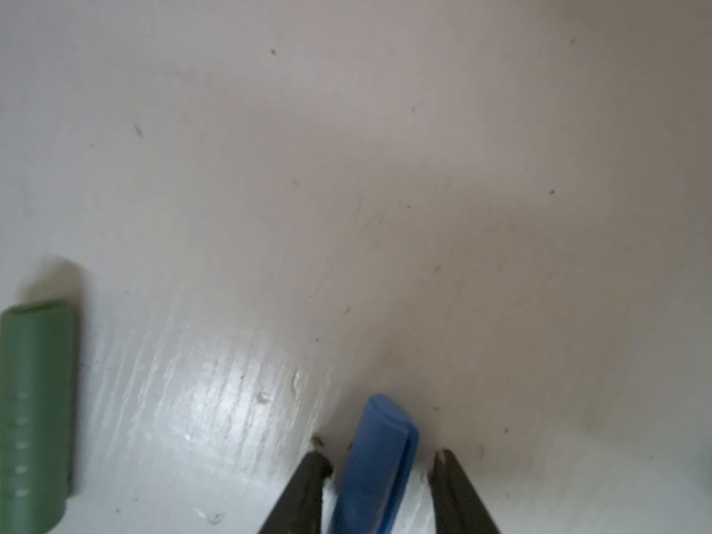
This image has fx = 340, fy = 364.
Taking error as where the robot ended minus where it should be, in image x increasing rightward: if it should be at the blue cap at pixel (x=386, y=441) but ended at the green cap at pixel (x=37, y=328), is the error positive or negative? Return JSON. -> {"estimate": "negative"}
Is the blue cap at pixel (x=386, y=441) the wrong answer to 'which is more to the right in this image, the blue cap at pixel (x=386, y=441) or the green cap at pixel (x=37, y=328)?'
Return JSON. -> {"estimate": "no"}
